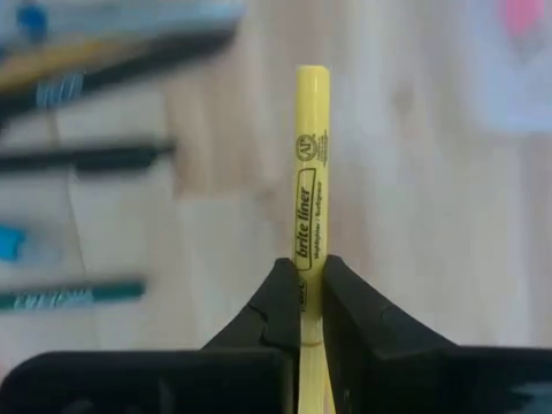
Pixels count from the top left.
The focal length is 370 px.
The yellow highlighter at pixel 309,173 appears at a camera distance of 95 mm.
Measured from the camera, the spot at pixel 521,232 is 169 mm away.
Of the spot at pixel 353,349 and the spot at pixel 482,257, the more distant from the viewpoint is the spot at pixel 482,257.
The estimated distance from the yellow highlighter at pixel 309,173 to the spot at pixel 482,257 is 116 mm.
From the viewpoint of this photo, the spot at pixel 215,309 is 162 mm away.
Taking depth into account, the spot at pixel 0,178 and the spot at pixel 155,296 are 80 mm apart.
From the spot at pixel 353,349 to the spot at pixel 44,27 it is 158 mm.
